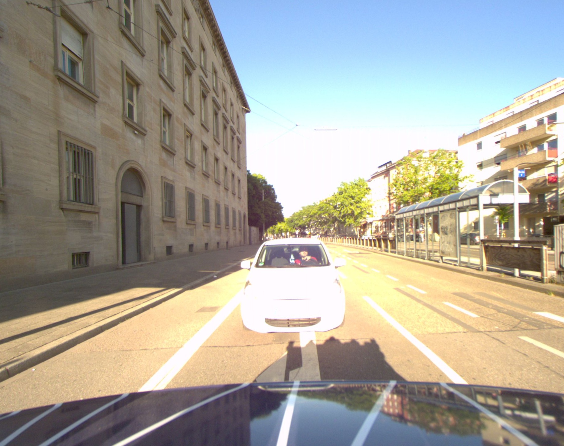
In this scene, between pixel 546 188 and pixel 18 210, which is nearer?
pixel 18 210

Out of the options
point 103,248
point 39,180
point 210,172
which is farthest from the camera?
point 210,172

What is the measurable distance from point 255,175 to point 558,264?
190ft

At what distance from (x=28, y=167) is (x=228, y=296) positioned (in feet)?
21.6

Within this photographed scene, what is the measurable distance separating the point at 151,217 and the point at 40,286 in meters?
6.57

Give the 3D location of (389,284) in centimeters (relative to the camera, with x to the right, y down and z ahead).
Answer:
(340, 195, 869)

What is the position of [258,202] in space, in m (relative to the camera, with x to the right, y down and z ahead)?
(-4.04, -3.67, 52.17)

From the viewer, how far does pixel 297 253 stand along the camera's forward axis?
214 inches

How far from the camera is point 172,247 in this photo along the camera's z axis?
17.0m

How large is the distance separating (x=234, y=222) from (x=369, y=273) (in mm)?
23368

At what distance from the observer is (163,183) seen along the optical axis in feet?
52.7

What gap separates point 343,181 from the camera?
6630 cm

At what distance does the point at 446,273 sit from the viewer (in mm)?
10351

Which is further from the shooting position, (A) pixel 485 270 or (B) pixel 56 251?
(A) pixel 485 270

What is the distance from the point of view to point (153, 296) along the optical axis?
7.86 m

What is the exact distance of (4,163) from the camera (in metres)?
7.77

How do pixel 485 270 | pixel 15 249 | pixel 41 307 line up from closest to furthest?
pixel 41 307, pixel 15 249, pixel 485 270

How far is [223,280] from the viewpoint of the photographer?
11089 mm

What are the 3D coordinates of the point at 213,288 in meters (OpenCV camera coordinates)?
(-2.28, 2.20, 9.58)

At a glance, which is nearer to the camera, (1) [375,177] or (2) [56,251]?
(2) [56,251]

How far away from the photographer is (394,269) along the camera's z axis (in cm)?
1223

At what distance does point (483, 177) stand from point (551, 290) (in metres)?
38.9

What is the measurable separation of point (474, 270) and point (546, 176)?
28451 mm
